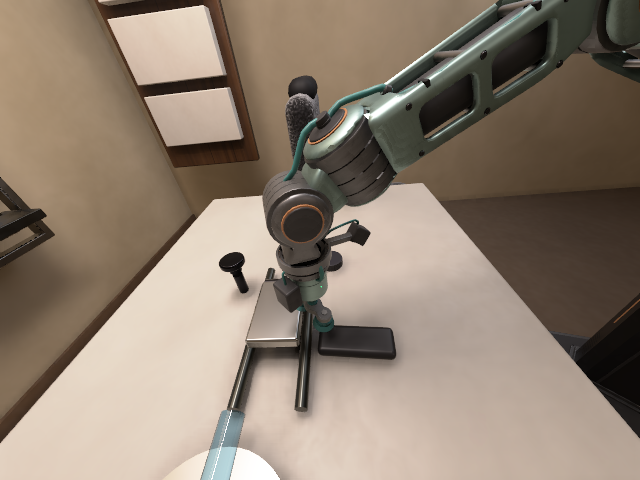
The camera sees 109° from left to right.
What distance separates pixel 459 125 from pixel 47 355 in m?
1.956

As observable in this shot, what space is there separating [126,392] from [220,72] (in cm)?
131.9

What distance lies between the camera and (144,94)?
48.28 inches

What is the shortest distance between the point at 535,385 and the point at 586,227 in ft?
7.571

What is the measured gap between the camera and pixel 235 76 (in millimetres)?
1169

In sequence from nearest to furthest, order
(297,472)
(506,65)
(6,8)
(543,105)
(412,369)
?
(506,65), (297,472), (412,369), (6,8), (543,105)

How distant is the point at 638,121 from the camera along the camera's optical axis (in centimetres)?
183.8

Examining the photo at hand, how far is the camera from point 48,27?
128.0 centimetres

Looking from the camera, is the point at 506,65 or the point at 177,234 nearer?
the point at 506,65

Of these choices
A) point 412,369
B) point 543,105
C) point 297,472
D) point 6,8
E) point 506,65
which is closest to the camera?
point 506,65

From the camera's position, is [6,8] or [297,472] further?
[6,8]

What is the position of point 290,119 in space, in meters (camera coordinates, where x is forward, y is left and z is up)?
(0.823, 0.106, 0.433)

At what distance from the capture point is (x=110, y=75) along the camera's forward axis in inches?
64.12

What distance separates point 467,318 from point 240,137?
1352 mm

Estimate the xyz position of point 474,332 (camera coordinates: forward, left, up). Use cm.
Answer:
(36.7, -24.8, -14.8)

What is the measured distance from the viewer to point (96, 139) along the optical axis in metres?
1.504

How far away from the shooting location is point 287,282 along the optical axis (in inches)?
11.54

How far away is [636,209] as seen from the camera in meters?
1.881

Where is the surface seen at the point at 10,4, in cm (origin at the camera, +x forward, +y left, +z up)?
(113.1, 152.8, 116.3)

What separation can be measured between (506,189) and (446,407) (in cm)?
261.3

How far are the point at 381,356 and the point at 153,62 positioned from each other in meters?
1.562

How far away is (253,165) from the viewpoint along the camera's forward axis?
2128 millimetres

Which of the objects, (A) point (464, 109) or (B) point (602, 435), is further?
(B) point (602, 435)
